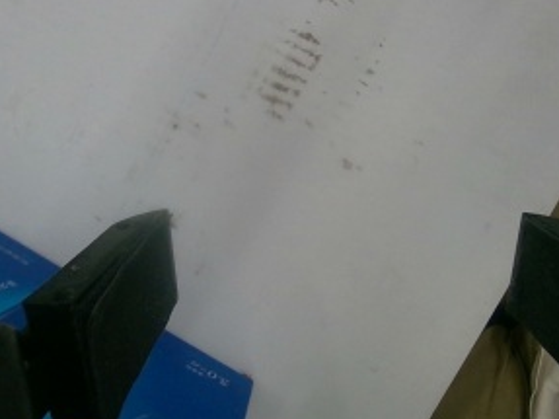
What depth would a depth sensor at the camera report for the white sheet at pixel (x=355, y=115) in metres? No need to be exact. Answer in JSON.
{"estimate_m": 0.33}

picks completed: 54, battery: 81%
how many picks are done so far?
54 picks have been completed.

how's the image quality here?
a bit soft and grainy, dull lighting

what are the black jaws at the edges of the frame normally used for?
gripping and holding objects

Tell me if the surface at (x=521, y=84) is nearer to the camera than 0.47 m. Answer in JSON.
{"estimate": true}

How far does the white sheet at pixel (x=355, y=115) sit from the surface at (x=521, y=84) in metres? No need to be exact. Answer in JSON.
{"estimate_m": 0.14}

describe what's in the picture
Two black gripper jaws over a white surface with dark smudge marks, with a flat blue item at lower left and khaki-coloured fabric at lower right.

